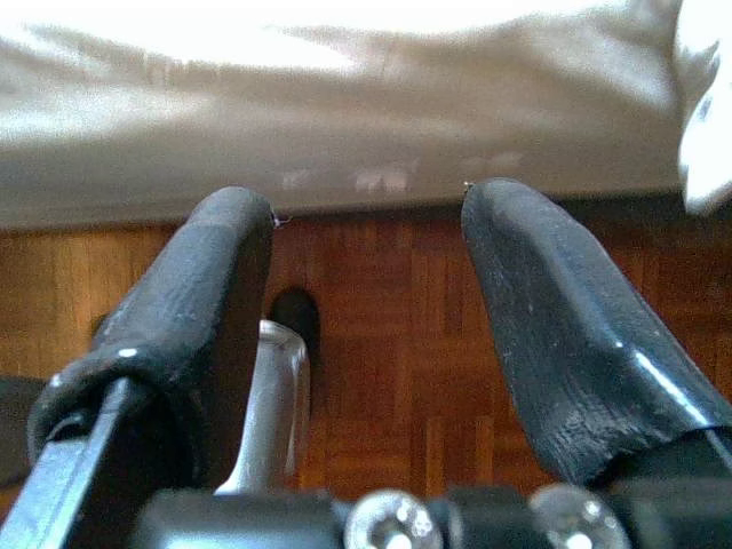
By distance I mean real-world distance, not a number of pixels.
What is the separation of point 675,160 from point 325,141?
201mm

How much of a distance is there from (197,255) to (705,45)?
0.851ft

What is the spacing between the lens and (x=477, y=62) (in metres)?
0.225

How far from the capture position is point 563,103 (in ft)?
0.783

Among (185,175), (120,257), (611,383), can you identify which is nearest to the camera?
(611,383)

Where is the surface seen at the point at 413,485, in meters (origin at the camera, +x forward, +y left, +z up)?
(0.706, -0.079, -0.334)

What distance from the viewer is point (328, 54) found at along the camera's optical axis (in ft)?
0.741

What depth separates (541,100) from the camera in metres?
0.237

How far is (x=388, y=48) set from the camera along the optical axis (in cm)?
22.4

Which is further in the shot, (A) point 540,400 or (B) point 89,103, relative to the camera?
(B) point 89,103

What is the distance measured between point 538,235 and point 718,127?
9.06 inches

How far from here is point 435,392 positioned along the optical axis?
27.11 inches

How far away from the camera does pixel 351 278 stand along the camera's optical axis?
66.6cm

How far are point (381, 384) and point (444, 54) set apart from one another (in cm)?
53.9

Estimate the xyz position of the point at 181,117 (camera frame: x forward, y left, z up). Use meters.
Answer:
(0.241, 0.095, 0.080)

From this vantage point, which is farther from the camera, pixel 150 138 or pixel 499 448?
pixel 499 448

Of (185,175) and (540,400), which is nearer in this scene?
(540,400)

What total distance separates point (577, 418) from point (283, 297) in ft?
2.004

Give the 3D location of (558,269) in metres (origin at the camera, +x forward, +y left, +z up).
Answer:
(0.063, -0.027, 0.000)

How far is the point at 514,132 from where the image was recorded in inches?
9.90

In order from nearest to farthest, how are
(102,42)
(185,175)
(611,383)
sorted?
(611,383) → (102,42) → (185,175)

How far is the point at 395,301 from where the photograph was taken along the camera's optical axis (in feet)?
2.201

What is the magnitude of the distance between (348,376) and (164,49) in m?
0.536
